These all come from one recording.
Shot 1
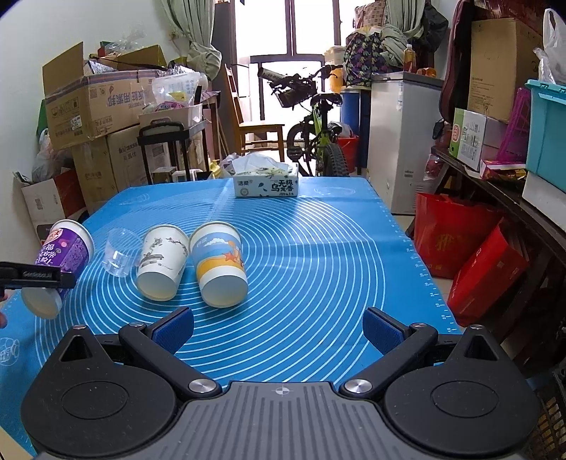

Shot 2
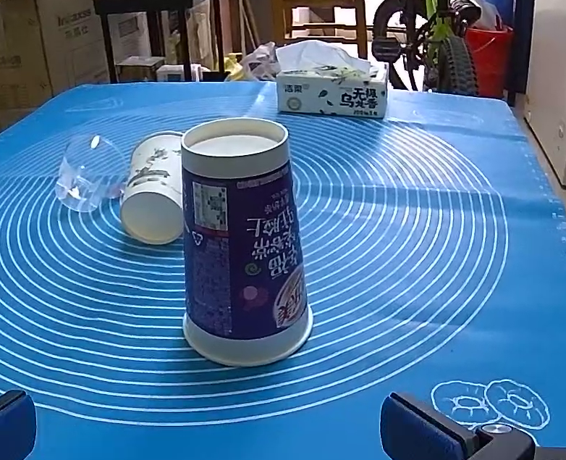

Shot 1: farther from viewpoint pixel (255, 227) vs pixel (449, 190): Pixel (449, 190)
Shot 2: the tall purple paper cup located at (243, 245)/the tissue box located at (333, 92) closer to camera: The tall purple paper cup
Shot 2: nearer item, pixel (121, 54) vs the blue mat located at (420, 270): The blue mat located at (420, 270)
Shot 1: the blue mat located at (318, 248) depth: 37 centimeters
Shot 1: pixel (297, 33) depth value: 220 centimeters
